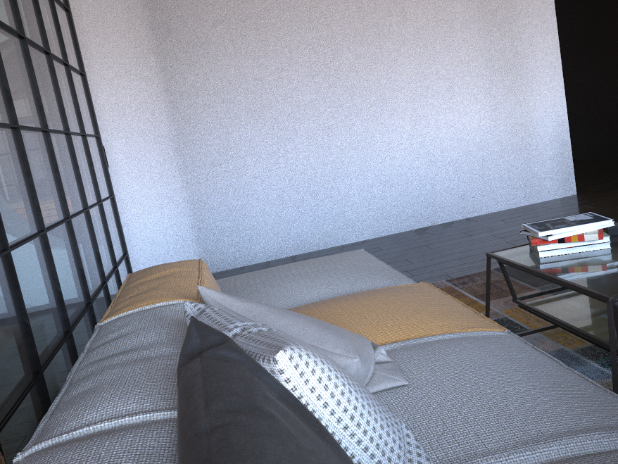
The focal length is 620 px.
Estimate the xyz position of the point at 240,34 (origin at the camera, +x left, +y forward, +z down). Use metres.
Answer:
(0.54, 4.93, -1.55)

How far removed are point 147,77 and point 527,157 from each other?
10.8 ft

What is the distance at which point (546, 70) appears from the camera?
5387 mm

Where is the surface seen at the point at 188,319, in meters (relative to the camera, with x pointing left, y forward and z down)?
(0.23, 1.19, 0.16)

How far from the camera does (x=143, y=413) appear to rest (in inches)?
36.0

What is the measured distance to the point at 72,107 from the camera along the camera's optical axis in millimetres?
3303

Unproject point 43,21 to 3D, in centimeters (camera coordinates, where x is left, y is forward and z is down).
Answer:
(124, 295, -98)

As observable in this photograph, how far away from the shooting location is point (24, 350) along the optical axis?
1.82m

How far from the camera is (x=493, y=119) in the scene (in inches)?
211

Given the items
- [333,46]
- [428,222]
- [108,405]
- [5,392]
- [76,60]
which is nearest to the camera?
[108,405]

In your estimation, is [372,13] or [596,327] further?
[372,13]

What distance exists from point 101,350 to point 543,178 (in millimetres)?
4968

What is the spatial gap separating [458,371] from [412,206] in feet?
13.3

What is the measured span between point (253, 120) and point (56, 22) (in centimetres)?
192

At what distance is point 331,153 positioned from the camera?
5171 millimetres

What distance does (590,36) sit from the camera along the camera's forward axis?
23.9 feet

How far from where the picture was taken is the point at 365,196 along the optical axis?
17.3 ft

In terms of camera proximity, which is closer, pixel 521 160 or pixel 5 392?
pixel 5 392

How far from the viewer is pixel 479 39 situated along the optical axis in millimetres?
5251

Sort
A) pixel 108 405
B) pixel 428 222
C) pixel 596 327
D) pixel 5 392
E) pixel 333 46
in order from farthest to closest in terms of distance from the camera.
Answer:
1. pixel 428 222
2. pixel 333 46
3. pixel 596 327
4. pixel 5 392
5. pixel 108 405

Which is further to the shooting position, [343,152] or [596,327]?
[343,152]

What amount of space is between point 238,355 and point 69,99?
2801 millimetres

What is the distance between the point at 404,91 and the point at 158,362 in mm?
4440
